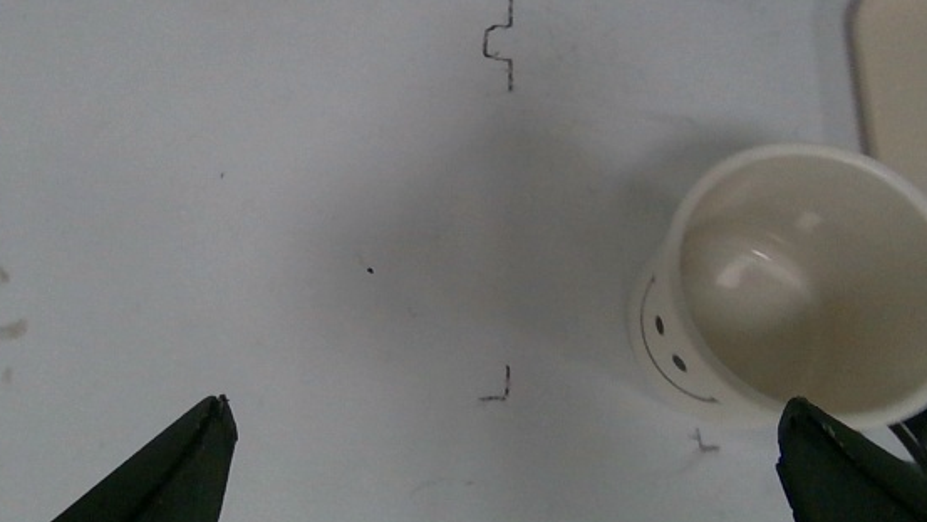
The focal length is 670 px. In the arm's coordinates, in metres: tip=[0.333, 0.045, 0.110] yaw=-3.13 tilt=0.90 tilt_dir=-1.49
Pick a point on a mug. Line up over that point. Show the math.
Mug: pixel (805, 276)
Spot straight below the gripper: (480, 482)
Offset right in the picture ~ 0.144 m
Offset up in the picture ~ 0.086 m
Picture right, in the arm's axes = (cos(yaw), sin(yaw)) = (cos(-3.13), sin(-3.13)) = (-1.000, -0.012)
Picture up, in the arm's axes = (-sin(yaw), cos(yaw)) = (0.012, -1.000)
Move = offset right * picture right + offset up * picture up = 0.144 * (-1.000, -0.012) + 0.086 * (0.012, -1.000) = (-0.143, -0.088) m
Target = tip + move = (0.333, 0.045) + (-0.143, -0.088) = (0.190, -0.043) m
Length of the move = sqrt((-0.143)**2 + (-0.088)**2) = 0.168 m
Lined up to begin with (within 0.02 m)? 0.168 >= 0.02, so no
